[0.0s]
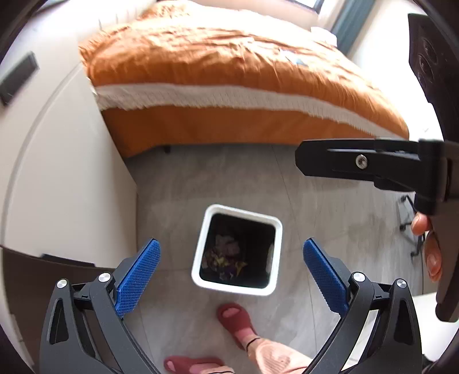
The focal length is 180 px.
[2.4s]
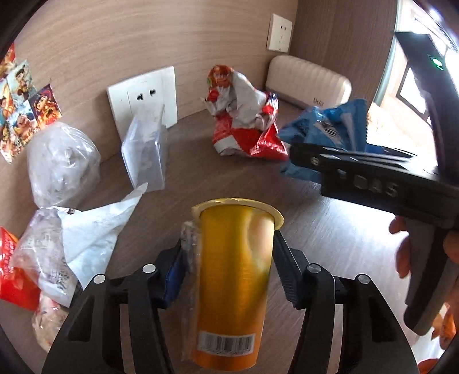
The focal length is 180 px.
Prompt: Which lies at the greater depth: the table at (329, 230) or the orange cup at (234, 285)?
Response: The farther one is the table.

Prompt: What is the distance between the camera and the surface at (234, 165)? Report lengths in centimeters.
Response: The camera is 18.7 cm from the surface at (234, 165).

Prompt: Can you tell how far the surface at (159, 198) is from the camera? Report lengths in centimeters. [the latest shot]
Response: It's about 15.4 cm away.

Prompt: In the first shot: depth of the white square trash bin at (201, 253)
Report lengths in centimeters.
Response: Estimated at 39.5 cm.

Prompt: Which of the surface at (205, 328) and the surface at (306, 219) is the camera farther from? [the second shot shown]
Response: The surface at (306, 219).

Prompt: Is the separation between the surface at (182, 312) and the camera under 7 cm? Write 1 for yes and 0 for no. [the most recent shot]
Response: 0

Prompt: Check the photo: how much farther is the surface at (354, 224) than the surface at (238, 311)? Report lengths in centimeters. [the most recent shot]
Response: That's about 8.3 cm.

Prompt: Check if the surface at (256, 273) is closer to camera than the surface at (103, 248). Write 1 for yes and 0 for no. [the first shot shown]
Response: 0

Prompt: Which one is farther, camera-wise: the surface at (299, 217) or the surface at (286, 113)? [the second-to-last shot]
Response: Probably the surface at (299, 217).

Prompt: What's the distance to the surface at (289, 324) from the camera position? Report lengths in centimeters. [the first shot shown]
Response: Depth: 58.5 cm.

